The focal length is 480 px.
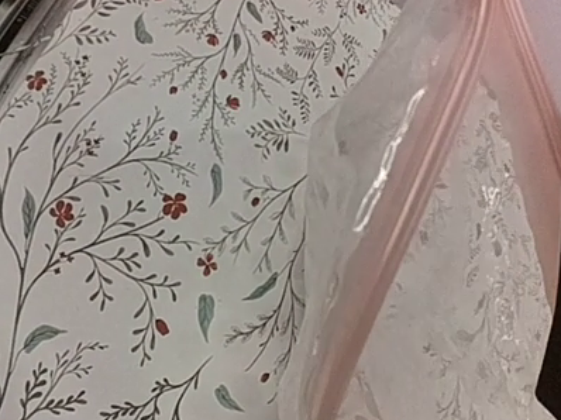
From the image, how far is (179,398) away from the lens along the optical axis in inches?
11.47

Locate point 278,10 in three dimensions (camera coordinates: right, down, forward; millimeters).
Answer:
(-3, -184, 419)

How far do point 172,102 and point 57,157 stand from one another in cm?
9.5

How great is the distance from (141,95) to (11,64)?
9.6cm

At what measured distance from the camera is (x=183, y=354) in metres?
0.301

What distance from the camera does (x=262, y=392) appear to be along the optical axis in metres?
0.324

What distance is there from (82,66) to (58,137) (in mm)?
56

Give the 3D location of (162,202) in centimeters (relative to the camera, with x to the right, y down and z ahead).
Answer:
(-8.0, -0.6, 31.9)

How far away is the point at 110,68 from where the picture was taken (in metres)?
0.318

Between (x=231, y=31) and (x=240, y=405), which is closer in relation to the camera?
(x=240, y=405)

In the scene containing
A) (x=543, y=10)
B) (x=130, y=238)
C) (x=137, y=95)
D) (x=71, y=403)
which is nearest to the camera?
(x=71, y=403)

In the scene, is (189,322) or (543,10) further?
(543,10)

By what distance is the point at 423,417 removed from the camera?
1.301ft

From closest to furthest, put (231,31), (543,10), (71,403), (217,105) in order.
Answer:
(71,403), (217,105), (231,31), (543,10)

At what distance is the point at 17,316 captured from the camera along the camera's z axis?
25.0 cm

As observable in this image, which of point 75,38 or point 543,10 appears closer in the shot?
point 75,38

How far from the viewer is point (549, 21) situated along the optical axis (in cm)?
53.1

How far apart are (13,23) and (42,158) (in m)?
0.106

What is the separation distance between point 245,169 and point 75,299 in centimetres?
15.8

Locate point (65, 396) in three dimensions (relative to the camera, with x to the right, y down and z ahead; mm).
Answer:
(-130, 110, 253)

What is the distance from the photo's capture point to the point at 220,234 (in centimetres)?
33.7

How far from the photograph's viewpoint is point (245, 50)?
38.8 cm

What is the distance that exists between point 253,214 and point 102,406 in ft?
0.566
